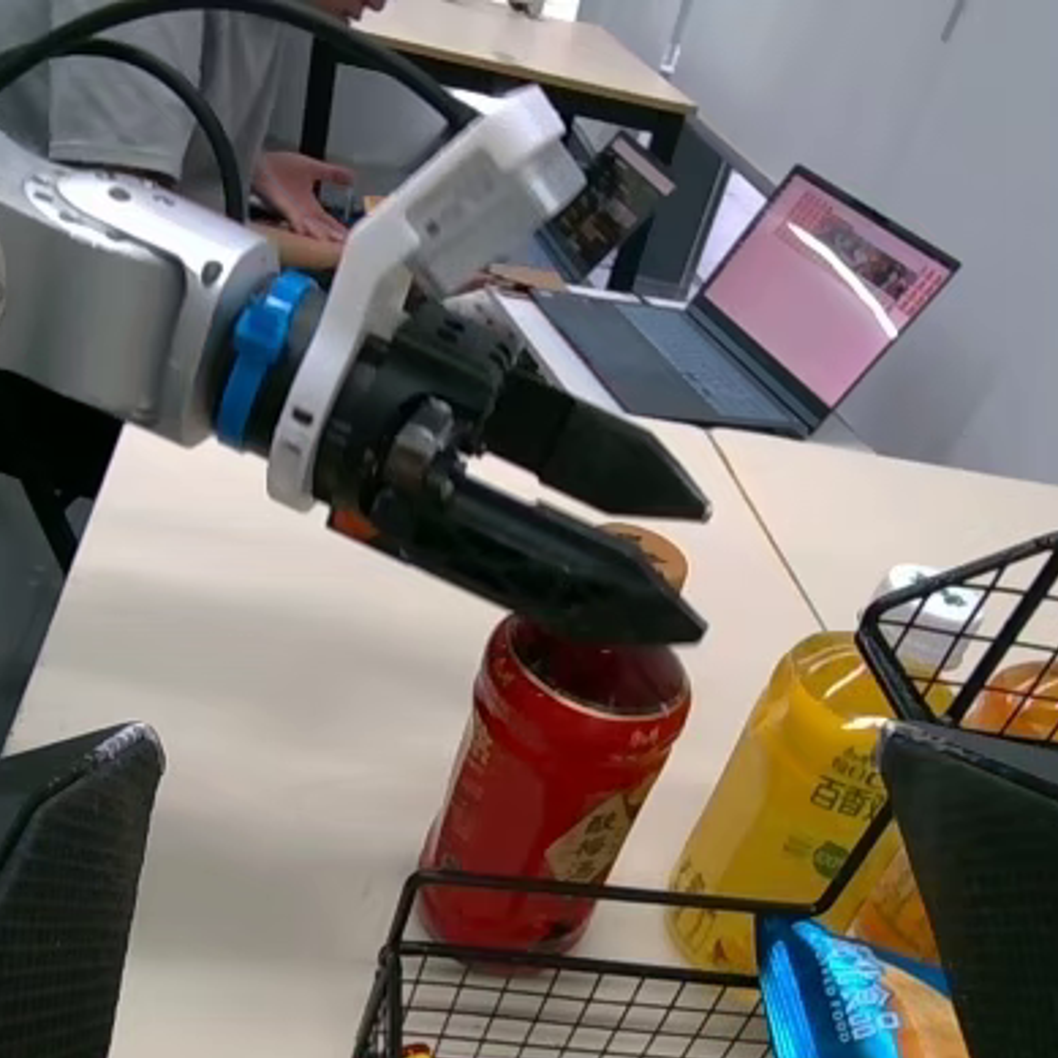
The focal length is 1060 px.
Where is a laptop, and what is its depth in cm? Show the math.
Pixel: (817, 286)
Edges: (613, 393), (920, 243)
Span in the image = √((920 - 613)² + (393 - 243)²) = 342 px
Actual span ≈ 34.5 cm
Distance = focal length × actual span / span in the image = 1060 × 34.5 / 342 = 106.9 cm
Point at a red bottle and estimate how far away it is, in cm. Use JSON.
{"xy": [577, 722], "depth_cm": 29.9}
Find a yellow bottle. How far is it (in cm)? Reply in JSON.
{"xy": [795, 803], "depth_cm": 33.2}
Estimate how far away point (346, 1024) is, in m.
0.344
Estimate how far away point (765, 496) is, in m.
0.682
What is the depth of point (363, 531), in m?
0.290
